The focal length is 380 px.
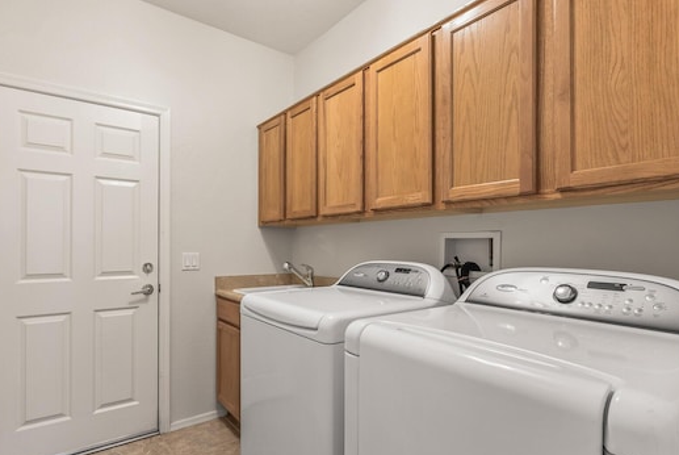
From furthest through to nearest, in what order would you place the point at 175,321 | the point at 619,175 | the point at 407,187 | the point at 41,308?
the point at 175,321, the point at 41,308, the point at 407,187, the point at 619,175

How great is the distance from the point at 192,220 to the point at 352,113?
131 cm

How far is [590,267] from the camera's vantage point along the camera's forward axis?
135 cm

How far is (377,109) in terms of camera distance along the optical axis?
5.87 feet

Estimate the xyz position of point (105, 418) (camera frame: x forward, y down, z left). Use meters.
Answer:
(2.17, 1.11, 1.35)

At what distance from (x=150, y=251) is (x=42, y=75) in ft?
3.57

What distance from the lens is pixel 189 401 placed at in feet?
8.03

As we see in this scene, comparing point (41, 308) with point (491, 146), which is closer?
point (491, 146)

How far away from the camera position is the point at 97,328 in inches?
85.3

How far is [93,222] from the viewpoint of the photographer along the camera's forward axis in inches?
85.4

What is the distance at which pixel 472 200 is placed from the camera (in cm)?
140

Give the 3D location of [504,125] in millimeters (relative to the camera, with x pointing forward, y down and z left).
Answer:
(1290, -341, -557)

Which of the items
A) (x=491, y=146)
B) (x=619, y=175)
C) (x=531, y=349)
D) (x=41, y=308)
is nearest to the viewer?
(x=531, y=349)

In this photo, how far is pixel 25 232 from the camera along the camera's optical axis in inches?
78.0

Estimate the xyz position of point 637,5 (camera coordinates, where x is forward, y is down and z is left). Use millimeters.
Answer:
(1019, -581, -785)

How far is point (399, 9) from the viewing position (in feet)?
7.02

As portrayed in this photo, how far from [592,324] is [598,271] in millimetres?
195

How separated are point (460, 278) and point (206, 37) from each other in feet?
7.52

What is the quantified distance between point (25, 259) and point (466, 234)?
2.25 m

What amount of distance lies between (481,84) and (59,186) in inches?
85.5

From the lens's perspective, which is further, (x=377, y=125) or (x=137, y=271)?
(x=137, y=271)

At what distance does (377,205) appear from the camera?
177 cm
